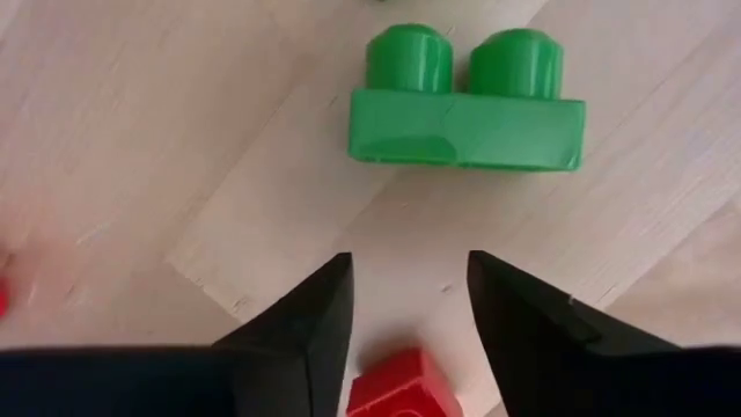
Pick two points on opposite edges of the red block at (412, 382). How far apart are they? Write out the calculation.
True size ≈ 3.6 cm
Opposite edges: (353, 382), (446, 382)
Size in pixels = 446 − 353 = 93 px
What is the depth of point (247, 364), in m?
0.04
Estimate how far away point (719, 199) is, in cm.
13.2
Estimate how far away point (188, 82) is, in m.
0.14
